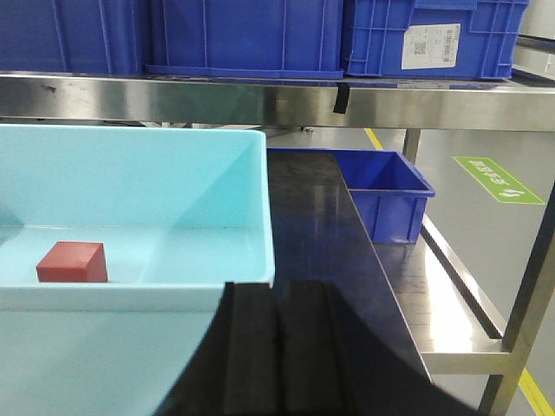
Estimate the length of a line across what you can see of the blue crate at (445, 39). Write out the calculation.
Real size ~ 31.1 cm
Edge pixels: (343, 39), (515, 39)
Size in the image = 515 - 343 = 172 px
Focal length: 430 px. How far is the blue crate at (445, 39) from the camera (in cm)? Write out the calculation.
Distance = focal length * real size / size in the image = 430 * 31.1 / 172 = 77.8 cm
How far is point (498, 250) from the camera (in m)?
1.894
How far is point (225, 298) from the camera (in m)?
0.104
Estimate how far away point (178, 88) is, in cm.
59.7
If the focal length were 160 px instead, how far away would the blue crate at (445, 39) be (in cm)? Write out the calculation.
Distance = focal length * real size / size in the image = 160 * 31.1 / 172 = 28.9 cm
